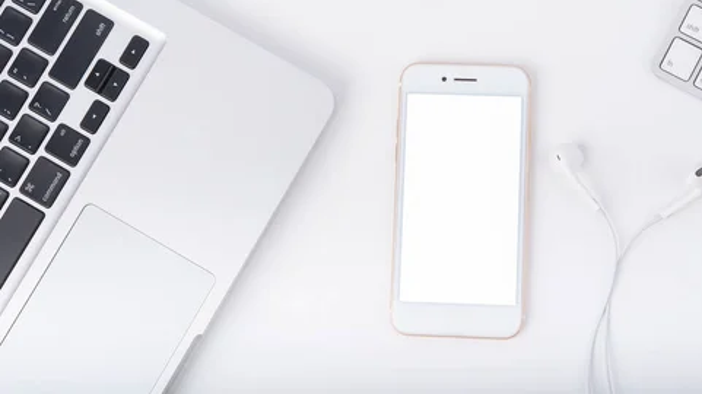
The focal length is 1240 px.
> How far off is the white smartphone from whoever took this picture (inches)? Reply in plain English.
From where the picture was taken, the white smartphone is about 24.7 inches away.
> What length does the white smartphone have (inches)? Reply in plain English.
In the real world, the longest dimension of the white smartphone is about 5.3 inches.
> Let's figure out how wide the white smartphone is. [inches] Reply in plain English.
From the image, the width of the white smartphone is estimated at 2.5 inches.
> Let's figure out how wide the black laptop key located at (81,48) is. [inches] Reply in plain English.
The breadth of the black laptop key located at (81,48) is about 0.6 inches.
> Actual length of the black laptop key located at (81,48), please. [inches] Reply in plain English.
The span of the black laptop key located at (81,48) along its longest direction is 1.5 inches.
